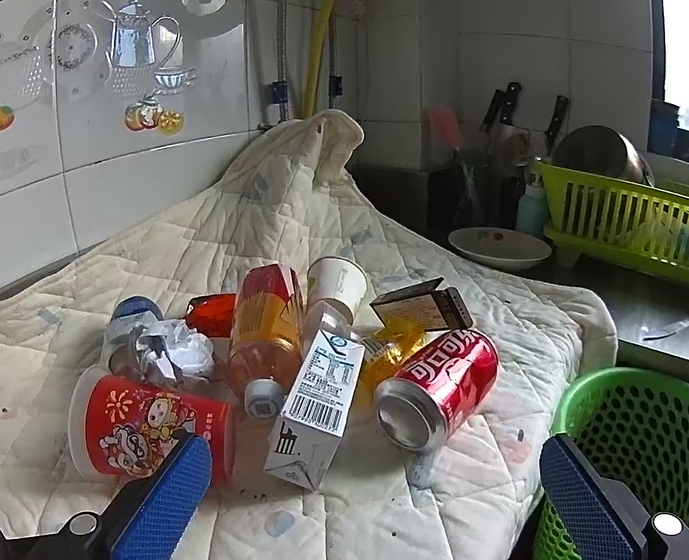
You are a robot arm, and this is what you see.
The spot at (x=233, y=333) and the spot at (x=554, y=187): which one is nearer to the camera?
A: the spot at (x=554, y=187) B: the spot at (x=233, y=333)
Answer:
B
The spot at (x=218, y=36) and the spot at (x=639, y=525): which one is nearer to the camera?
A: the spot at (x=639, y=525) B: the spot at (x=218, y=36)
Answer:
A
The spot at (x=430, y=372) and the spot at (x=467, y=520): which one is nearer to the camera?
A: the spot at (x=430, y=372) B: the spot at (x=467, y=520)
Answer:
B
Estimate the camera's range to the spot at (x=552, y=366).
A: 233 millimetres B: 383 millimetres
Answer:
B
What's the distance between the spot at (x=233, y=333) and the spot at (x=218, y=36)?
A: 497 millimetres B: 831 millimetres
Answer:
A
